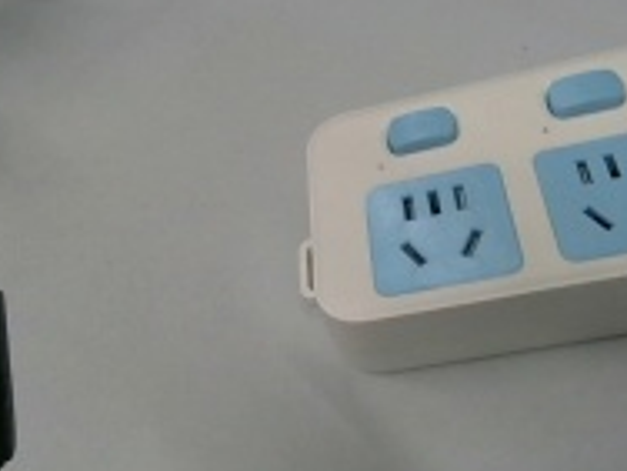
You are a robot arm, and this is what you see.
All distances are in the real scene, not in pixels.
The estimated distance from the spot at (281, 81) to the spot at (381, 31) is 0.041 metres.
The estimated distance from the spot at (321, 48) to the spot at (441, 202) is 0.119 metres.
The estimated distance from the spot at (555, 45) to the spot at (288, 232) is 0.108 metres.
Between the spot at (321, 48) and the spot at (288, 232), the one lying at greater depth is the spot at (321, 48).
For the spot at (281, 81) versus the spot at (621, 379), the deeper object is the spot at (281, 81).
